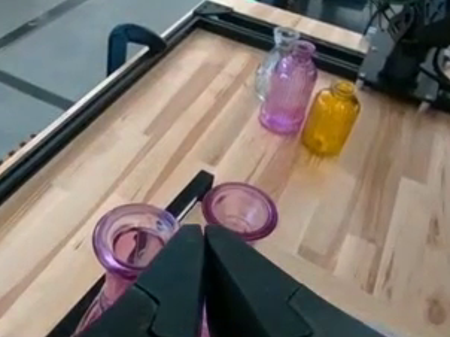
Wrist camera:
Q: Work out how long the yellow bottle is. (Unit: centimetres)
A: Around 10.2 cm.
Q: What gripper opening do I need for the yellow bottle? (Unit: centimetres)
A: Around 5.9 cm.
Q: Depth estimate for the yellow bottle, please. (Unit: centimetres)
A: Around 63.7 cm.
